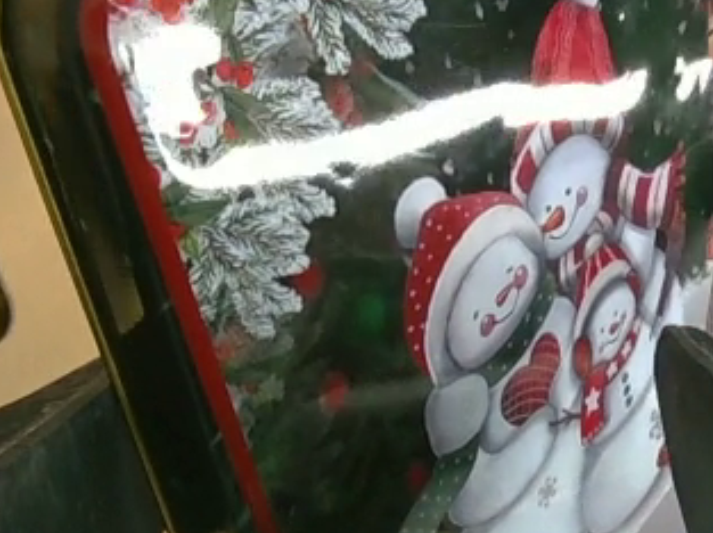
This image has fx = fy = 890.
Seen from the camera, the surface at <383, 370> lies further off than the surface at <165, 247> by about 0.034 m.
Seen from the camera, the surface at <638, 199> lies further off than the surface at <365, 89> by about 0.068 m.
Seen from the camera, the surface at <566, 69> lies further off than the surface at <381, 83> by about 0.035 m.
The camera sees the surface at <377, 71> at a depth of 0.111 m.
